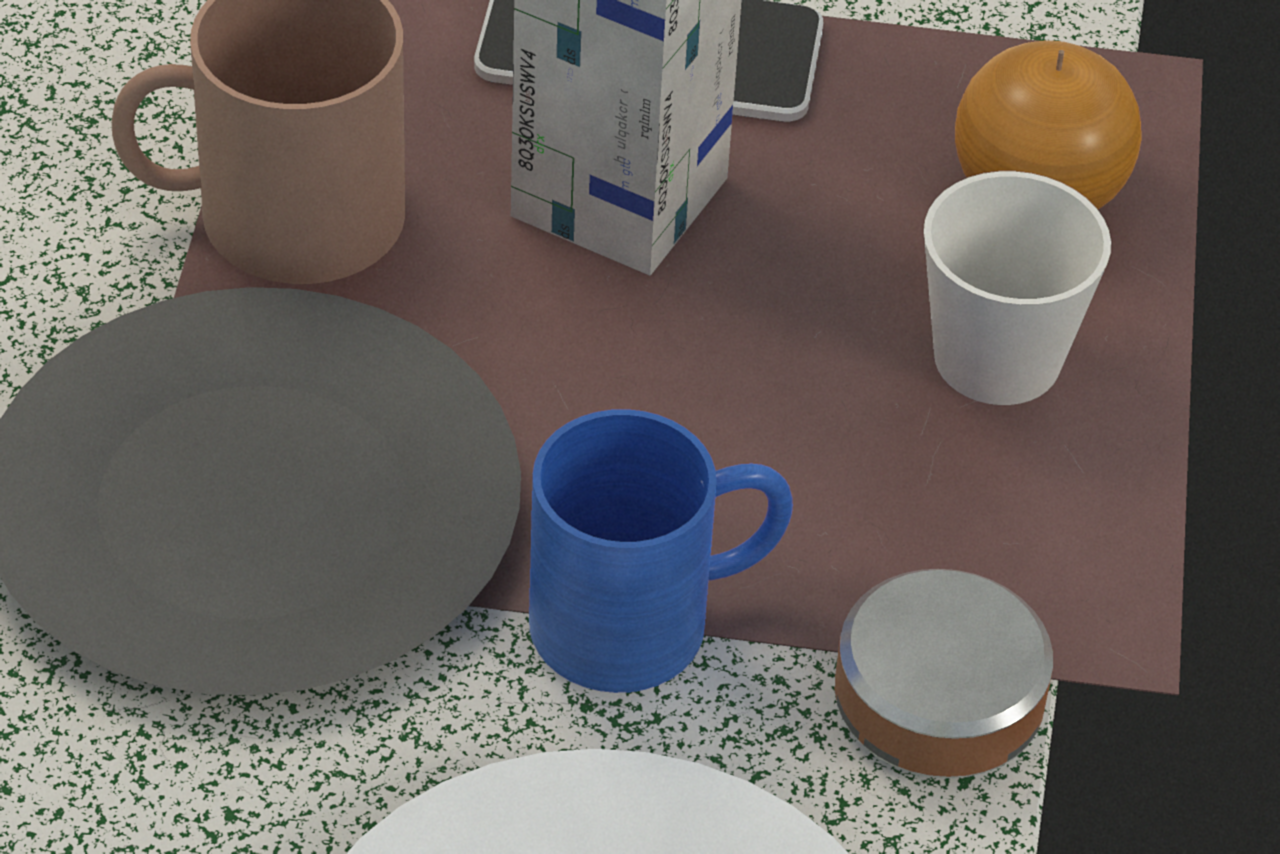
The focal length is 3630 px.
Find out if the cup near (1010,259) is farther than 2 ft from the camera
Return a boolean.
True
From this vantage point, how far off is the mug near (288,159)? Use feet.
5.1
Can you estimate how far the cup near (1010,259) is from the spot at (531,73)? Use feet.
0.7
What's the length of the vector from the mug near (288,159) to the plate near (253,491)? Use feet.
0.5
